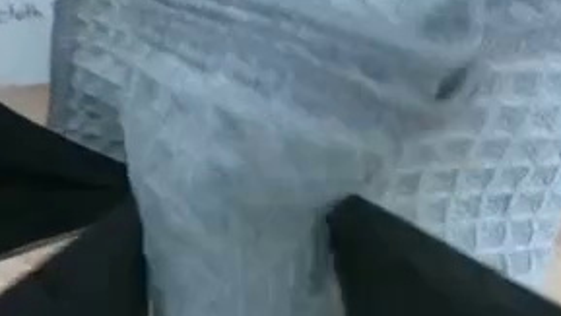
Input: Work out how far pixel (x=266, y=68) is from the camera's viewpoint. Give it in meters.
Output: Relative to the camera, pixel (x=266, y=68) sits at a depth of 0.102 meters.
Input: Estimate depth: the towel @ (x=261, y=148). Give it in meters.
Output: The towel @ (x=261, y=148) has a depth from the camera of 0.099 meters.
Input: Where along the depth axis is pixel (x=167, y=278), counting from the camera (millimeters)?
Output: Relative to the camera, pixel (x=167, y=278) sits at a depth of 101 millimeters.
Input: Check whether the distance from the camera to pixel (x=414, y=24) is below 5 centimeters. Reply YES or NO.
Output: NO.
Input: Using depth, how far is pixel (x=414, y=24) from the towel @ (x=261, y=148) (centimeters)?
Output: Between pixel (x=414, y=24) and the towel @ (x=261, y=148), the distance is 3.5 centimeters.
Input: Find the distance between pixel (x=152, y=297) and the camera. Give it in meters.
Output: The depth of pixel (x=152, y=297) is 0.103 meters.
